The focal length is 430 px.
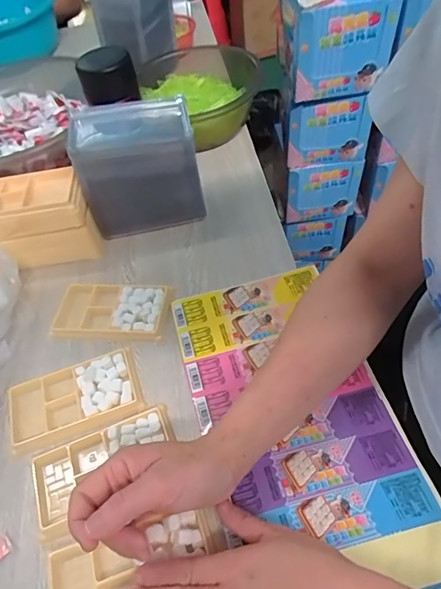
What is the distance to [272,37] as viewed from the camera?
2.558 meters

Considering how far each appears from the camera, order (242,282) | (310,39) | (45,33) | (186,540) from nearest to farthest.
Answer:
(186,540) < (242,282) < (310,39) < (45,33)

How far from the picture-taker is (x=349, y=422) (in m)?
0.387

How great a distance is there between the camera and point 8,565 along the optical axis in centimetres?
34.4

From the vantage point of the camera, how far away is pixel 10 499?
38.3 cm

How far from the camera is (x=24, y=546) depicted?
352mm

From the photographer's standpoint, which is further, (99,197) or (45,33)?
(45,33)

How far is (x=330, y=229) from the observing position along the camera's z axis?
971 millimetres

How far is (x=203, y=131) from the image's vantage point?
25.27 inches

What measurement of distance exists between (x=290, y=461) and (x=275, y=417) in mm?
67

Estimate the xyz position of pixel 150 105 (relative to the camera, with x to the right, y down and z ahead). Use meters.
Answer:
(-0.087, -0.232, 0.543)

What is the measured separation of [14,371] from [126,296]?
148mm

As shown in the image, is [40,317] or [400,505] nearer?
[400,505]

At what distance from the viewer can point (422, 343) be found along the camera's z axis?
1.295 feet

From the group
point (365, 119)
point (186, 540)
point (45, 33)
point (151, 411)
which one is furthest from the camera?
point (45, 33)

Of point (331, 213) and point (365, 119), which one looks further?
point (331, 213)

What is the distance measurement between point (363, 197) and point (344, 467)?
681 millimetres

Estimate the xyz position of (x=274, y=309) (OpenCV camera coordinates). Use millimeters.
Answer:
(60, 18, 478)

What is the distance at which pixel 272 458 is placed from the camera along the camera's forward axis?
1.214 ft

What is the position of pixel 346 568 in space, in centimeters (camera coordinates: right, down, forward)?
(8.2, 17.9, 27.1)

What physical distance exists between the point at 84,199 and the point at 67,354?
197mm

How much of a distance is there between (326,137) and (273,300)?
17.73 inches

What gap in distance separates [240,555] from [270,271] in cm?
31.2
